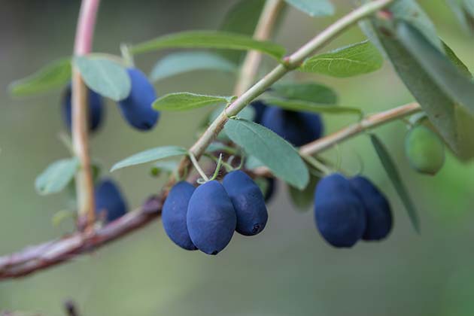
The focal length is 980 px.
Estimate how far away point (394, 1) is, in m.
0.194
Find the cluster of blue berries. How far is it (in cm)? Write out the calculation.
Location: (214, 212)
Opposite edges: (163, 224), (264, 200)
Apparent size = √((264 - 163)² + (224 - 200)²) = 104 px
True size ≈ 2.2 cm
Distance = focal length × true size / apparent size = 980 × 2.2 / 104 = 20.7 cm
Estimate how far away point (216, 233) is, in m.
0.199
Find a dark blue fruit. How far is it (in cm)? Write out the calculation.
Location: (211, 217)
Opposite edges: (210, 181), (211, 253)
Apparent size = √((211 - 210)² + (253 - 181)²) = 72 px
True size ≈ 1.5 cm
Distance = focal length × true size / apparent size = 980 × 1.5 / 72 = 20.4 cm
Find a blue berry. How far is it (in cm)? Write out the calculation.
Location: (338, 211)
Opposite edges: (329, 175), (347, 247)
Apparent size = √((347 - 329)² + (247 - 175)²) = 74 px
True size ≈ 1.7 cm
Distance = focal length × true size / apparent size = 980 × 1.7 / 74 = 22.5 cm
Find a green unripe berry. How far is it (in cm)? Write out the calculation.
Location: (424, 150)
Opposite edges: (414, 126), (434, 174)
Apparent size = √((434 - 414)² + (174 - 126)²) = 52 px
True size ≈ 1.2 cm
Distance = focal length × true size / apparent size = 980 × 1.2 / 52 = 22.6 cm
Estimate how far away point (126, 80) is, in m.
0.249
